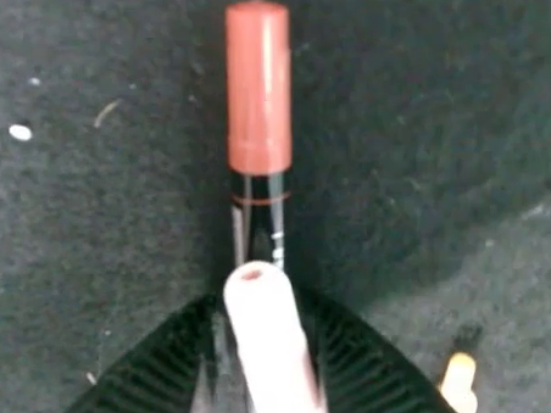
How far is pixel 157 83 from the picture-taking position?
111 mm

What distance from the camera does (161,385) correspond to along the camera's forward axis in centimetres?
9.9

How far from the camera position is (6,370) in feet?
0.464

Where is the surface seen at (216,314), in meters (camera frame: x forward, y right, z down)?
(0.133, -0.014, 0.026)

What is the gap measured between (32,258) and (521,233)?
0.373 ft

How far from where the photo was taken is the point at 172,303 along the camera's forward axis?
134 millimetres

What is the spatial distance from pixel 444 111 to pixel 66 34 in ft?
0.252

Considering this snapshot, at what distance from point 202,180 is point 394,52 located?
0.160ft

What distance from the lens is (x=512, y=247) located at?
0.430 ft

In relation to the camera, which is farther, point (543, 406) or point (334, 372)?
point (543, 406)

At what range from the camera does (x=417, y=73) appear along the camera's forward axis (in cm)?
11.2

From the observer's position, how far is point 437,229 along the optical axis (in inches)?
5.06

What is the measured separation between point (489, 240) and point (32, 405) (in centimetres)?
12.4

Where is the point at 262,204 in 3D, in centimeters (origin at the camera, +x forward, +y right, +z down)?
(12.1, -0.3, -0.1)

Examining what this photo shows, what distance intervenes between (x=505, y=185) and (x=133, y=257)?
0.087 meters

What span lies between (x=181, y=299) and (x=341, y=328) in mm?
41

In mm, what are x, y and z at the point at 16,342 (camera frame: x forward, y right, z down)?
(138, -63, 33)

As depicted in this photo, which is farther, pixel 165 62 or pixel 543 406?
pixel 543 406

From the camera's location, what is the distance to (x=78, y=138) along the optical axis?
0.379 ft

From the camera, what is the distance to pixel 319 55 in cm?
11.0

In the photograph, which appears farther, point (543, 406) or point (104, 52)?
point (543, 406)
